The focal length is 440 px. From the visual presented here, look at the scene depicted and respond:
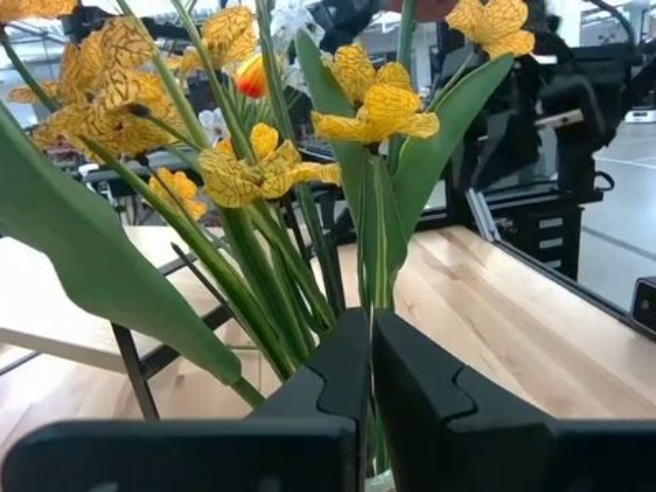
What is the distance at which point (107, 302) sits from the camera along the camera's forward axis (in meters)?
0.11

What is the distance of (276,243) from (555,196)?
86.7 cm

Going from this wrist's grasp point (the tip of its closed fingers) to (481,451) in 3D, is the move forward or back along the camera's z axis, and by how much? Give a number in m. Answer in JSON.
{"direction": "back", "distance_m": 0.062}

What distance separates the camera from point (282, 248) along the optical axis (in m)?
0.13

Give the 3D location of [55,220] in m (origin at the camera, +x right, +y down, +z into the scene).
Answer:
(-0.056, -0.005, 0.091)

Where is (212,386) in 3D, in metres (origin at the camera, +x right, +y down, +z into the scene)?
(-0.113, 0.137, 0.430)

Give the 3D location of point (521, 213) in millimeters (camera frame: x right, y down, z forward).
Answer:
(370, -61, 845)

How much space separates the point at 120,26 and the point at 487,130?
0.38m

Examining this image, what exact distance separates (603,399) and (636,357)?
84 mm

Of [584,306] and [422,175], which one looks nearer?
[422,175]

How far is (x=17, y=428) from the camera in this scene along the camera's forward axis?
1.346 ft

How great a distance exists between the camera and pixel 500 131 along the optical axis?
1.313 feet

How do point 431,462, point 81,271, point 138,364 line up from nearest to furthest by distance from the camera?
point 431,462 → point 81,271 → point 138,364

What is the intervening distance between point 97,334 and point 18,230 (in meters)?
0.18

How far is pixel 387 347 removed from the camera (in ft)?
0.28

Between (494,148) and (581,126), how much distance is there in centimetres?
7.9

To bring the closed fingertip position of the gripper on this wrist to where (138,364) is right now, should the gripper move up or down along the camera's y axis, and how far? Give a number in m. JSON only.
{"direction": "down", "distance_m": 0.036}

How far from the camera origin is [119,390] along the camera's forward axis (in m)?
0.45

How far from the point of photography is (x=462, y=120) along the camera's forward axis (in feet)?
0.57

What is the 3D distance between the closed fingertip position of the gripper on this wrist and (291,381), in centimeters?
4.5

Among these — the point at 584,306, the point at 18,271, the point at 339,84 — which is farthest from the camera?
the point at 584,306

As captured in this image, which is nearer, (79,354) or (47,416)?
(79,354)

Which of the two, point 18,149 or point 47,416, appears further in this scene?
point 47,416

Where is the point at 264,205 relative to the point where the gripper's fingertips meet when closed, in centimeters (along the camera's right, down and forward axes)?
(-2.7, -3.1, 0.8)

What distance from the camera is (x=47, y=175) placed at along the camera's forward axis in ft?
0.28

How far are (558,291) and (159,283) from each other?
52.0 centimetres

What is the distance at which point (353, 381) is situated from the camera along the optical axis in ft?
0.22
